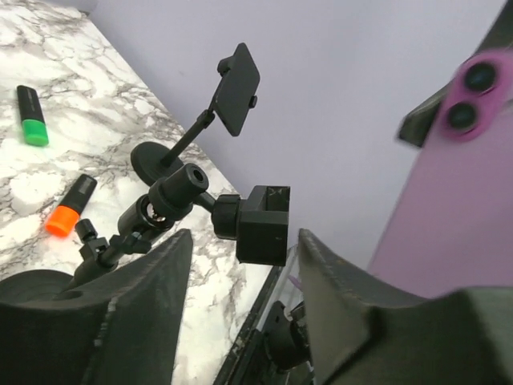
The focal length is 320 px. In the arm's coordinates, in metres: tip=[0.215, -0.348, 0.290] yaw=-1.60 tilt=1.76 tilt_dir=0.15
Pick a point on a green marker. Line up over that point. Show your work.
Green marker: pixel (30, 112)
Where the gripper would land: (244, 236)
Gap right in the image: about -0.187 m
Gap up in the image: about 0.304 m
Image right, in the arm's axes = (cos(yaw), sin(yaw)) = (cos(-1.60), sin(-1.60)) = (-0.029, -1.000)
Image up, in the arm's axes = (-sin(yaw), cos(yaw)) = (1.000, -0.029)
Move = gap right * image right + gap up * image up = -0.187 * (-0.029, -1.000) + 0.304 * (1.000, -0.029) = (0.309, 0.178) m
Goal = tip + move = (0.215, -0.348) + (0.309, 0.178) = (0.524, -0.170) m
Distance to move = sqrt(0.309^2 + 0.178^2) = 0.357 m
Lined up before the move (within 0.02 m)? 0.357 >= 0.02, so no
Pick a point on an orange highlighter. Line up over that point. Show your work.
Orange highlighter: pixel (62, 220)
Where the gripper would land: (244, 236)
Gap right in the image: about -0.071 m
Gap up in the image: about 0.174 m
Image right, in the arm's axes = (cos(yaw), sin(yaw)) = (cos(-1.60), sin(-1.60)) = (-0.029, -1.000)
Image up, in the arm's axes = (-sin(yaw), cos(yaw)) = (1.000, -0.029)
Move = gap right * image right + gap up * image up = -0.071 * (-0.029, -1.000) + 0.174 * (1.000, -0.029) = (0.176, 0.066) m
Goal = tip + move = (0.215, -0.348) + (0.176, 0.066) = (0.391, -0.282) m
Distance to move = sqrt(0.176^2 + 0.066^2) = 0.188 m
Lined up before the move (within 0.02 m)? 0.188 >= 0.02, so no
